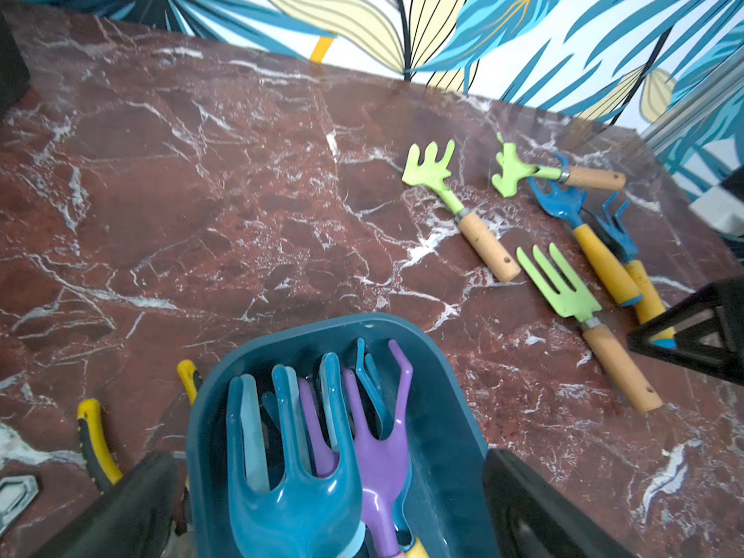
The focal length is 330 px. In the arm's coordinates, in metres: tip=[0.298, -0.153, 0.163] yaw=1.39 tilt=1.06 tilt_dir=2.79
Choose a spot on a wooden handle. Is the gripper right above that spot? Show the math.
Wooden handle: pixel (473, 228)
Spot straight below the gripper: (275, 480)
Gap right in the image ≈ 0.203 m
Gap up in the image ≈ 0.229 m
Image right, in the arm's axes = (cos(yaw), sin(yaw)) = (cos(1.39), sin(1.39)) = (0.180, 0.984)
Image up, in the arm's axes = (-sin(yaw), cos(yaw)) = (-0.984, 0.180)
Move = gap right · image right + gap up · image up = 0.203 · (0.180, 0.984) + 0.229 · (-0.984, 0.180) = (-0.189, 0.241) m
Target = tip + move = (0.298, -0.153) + (-0.189, 0.241) = (0.109, 0.088) m
Length of the move = √((-0.189)² + 0.241²) = 0.306 m
Lined up (within 0.02 m)? 0.306 ≥ 0.02, so no
